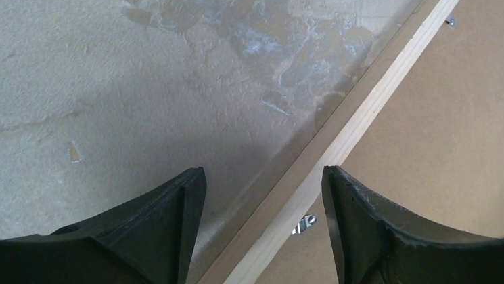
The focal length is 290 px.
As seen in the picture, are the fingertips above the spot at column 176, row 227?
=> Yes.
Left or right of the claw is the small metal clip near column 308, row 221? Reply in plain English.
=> Going by the photo, right.
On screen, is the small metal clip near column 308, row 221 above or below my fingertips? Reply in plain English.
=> In the shot, the small metal clip near column 308, row 221 is below the fingertips.
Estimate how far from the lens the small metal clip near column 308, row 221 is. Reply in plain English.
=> It's about 178 mm away.
